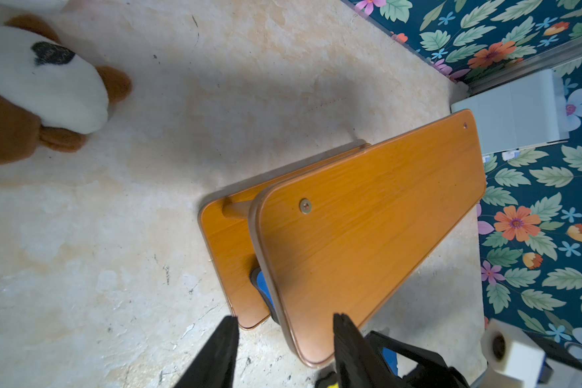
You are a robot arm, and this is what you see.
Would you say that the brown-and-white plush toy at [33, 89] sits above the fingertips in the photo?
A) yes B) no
A) yes
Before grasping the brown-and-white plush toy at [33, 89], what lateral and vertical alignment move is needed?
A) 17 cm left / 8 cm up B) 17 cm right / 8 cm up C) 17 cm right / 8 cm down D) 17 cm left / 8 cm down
A) 17 cm left / 8 cm up
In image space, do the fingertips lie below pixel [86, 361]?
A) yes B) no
B) no
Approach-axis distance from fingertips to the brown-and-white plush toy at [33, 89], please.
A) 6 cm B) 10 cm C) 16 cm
B) 10 cm
